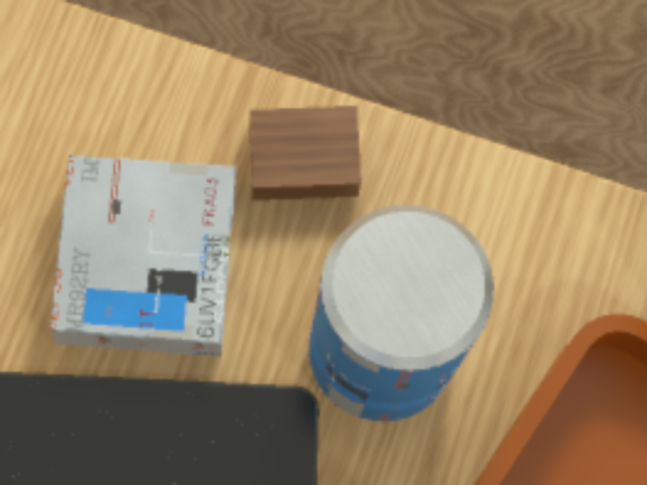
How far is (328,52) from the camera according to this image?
1.503m

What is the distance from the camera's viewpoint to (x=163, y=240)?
2.409 ft

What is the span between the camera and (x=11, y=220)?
0.762 m

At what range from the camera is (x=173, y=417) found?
28.81 inches

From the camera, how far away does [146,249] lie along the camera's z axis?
0.732m

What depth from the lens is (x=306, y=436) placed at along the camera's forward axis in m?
0.733
